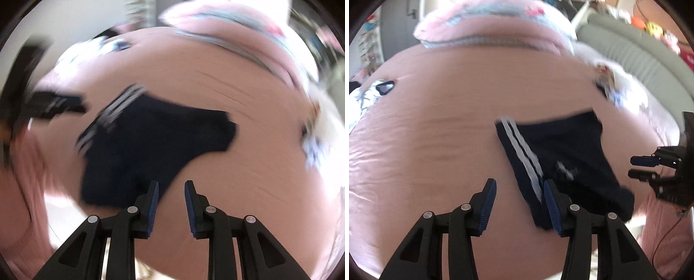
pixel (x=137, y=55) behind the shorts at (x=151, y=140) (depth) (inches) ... 8.5
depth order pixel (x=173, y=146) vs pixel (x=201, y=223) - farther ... pixel (x=173, y=146)
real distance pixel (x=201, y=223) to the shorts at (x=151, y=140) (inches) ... 6.4
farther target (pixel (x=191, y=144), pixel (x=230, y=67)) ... pixel (x=230, y=67)
